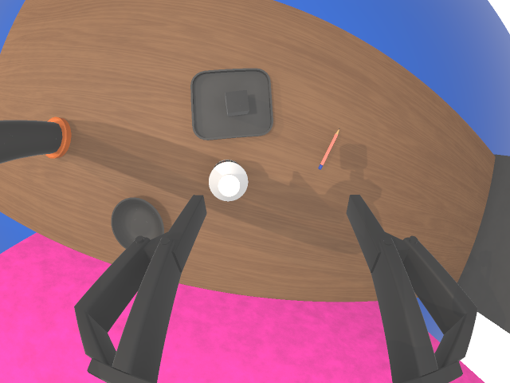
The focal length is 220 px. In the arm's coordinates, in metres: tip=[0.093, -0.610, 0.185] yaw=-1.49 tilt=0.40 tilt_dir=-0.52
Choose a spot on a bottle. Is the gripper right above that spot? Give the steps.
Bottle: at (228, 180)
Going straight down, the gripper lands at: (244, 172)
Error right in the image ≈ -0.027 m
Error up in the image ≈ -0.007 m
Image right, in the arm's axes = (cos(yaw), sin(yaw)) = (cos(-1.49), sin(-1.49)) = (0.081, -0.997)
Image up, in the arm's axes = (-sin(yaw), cos(yaw)) = (0.997, 0.081)
Move = error right × image right + error up × image up = -0.027 × (0.081, -0.997) + (-0.007) × (0.997, 0.081) = (-0.009, 0.026) m
Target = tip + move = (0.093, -0.610) + (-0.009, 0.026) = (0.084, -0.584) m
Length of the move = √((-0.009)² + 0.026²) = 0.028 m
Lined up (within 0.02 m)? 0.028 ≥ 0.02, so no
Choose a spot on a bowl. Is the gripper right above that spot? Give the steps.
Bowl: at (135, 221)
Going straight down, the gripper lands at: (244, 172)
Error right in the image ≈ -0.222 m
Error up in the image ≈ -0.097 m
Image right, in the arm's axes = (cos(yaw), sin(yaw)) = (cos(-1.49), sin(-1.49)) = (0.081, -0.997)
Image up, in the arm's axes = (-sin(yaw), cos(yaw)) = (0.997, 0.081)
Move = error right × image right + error up × image up = -0.222 × (0.081, -0.997) + (-0.097) × (0.997, 0.081) = (-0.115, 0.213) m
Target = tip + move = (0.093, -0.610) + (-0.115, 0.213) = (-0.022, -0.397) m
Length of the move = √((-0.115)² + 0.213²) = 0.242 m
Lined up (within 0.02 m)? 0.242 ≥ 0.02, so no
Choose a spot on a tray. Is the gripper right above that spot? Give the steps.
Tray: at (214, 108)
Going straight down, the gripper lands at: (244, 172)
Error right in the image ≈ -0.049 m
Error up in the image ≈ 0.115 m
Image right, in the arm's axes = (cos(yaw), sin(yaw)) = (cos(-1.49), sin(-1.49)) = (0.081, -0.997)
Image up, in the arm's axes = (-sin(yaw), cos(yaw)) = (0.997, 0.081)
Move = error right × image right + error up × image up = -0.049 × (0.081, -0.997) + 0.115 × (0.997, 0.081) = (0.111, 0.058) m
Target = tip + move = (0.093, -0.610) + (0.111, 0.058) = (0.204, -0.552) m
Length of the move = √(0.111² + 0.058²) = 0.125 m
Lined up (within 0.02 m)? 0.125 ≥ 0.02, so no
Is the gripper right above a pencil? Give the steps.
Pencil: at (328, 150)
Going straight down, the gripper lands at: (244, 172)
Error right in the image ≈ 0.180 m
Error up in the image ≈ 0.035 m
Image right, in the arm's axes = (cos(yaw), sin(yaw)) = (cos(-1.49), sin(-1.49)) = (0.081, -0.997)
Image up, in the arm's axes = (-sin(yaw), cos(yaw)) = (0.997, 0.081)
Move = error right × image right + error up × image up = 0.180 × (0.081, -0.997) + 0.035 × (0.997, 0.081) = (0.049, -0.177) m
Target = tip + move = (0.093, -0.610) + (0.049, -0.177) = (0.142, -0.787) m
Length of the move = √(0.049² + (-0.177)²) = 0.184 m
Lined up (within 0.02 m)? 0.184 ≥ 0.02, so no
